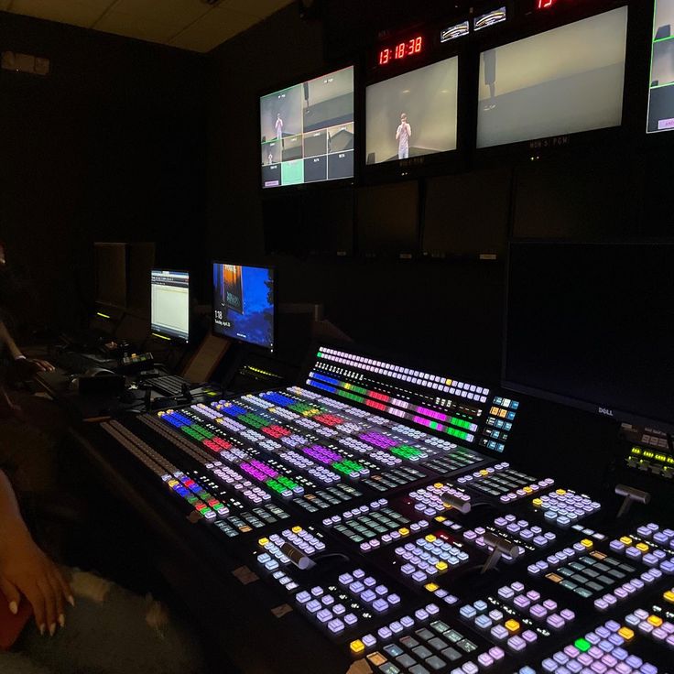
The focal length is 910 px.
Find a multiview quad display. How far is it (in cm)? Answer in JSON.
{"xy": [309, 131], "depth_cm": 392.3}
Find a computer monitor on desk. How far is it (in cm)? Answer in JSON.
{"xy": [170, 304], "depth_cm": 382.3}
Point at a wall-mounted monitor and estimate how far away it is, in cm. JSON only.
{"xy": [554, 81], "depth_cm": 299.6}
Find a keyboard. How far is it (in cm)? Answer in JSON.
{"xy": [168, 385], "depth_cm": 341.5}
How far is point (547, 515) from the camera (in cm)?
224.9
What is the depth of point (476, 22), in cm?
318.5
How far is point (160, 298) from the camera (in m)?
3.910
